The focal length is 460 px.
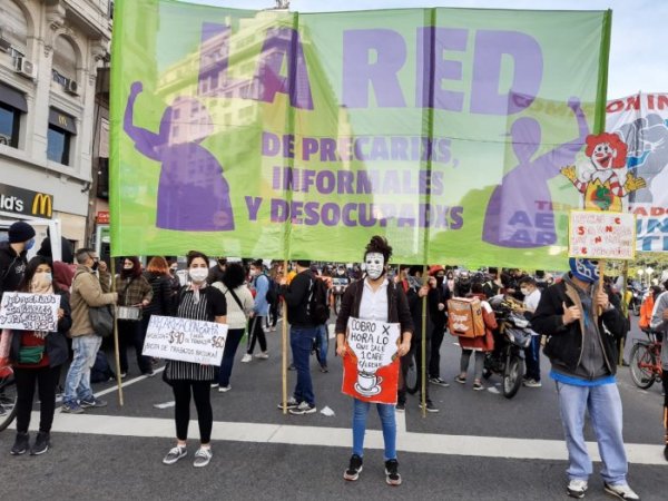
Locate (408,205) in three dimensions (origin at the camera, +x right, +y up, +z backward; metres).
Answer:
(0.89, 0.54, -5.57)

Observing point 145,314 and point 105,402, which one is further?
point 145,314

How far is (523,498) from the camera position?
3.71 metres

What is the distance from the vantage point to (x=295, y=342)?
5.87 metres

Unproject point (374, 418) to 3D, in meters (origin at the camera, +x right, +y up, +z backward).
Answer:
(0.50, -2.05, -5.67)

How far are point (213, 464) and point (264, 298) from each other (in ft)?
17.7

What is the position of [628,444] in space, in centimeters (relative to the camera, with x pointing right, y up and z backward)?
(320, -211, -504)

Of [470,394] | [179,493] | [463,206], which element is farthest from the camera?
[470,394]

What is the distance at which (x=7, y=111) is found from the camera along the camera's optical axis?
626 inches

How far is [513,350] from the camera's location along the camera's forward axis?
7.14 meters

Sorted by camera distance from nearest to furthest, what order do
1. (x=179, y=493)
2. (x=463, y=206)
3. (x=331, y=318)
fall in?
(x=179, y=493) → (x=463, y=206) → (x=331, y=318)

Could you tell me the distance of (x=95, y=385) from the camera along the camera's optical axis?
6797mm

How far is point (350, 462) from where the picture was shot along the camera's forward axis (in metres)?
4.10

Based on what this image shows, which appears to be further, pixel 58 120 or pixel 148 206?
pixel 58 120

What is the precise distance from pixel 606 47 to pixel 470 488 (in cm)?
499

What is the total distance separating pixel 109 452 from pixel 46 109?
16983mm

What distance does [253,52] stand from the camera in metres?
5.71

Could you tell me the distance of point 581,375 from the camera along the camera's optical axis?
3.86 metres

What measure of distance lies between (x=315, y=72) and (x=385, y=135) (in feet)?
3.86

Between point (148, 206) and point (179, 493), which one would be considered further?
point (148, 206)

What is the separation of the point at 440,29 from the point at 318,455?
490cm

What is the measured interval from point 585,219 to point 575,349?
1.15 m

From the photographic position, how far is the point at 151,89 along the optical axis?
5656mm
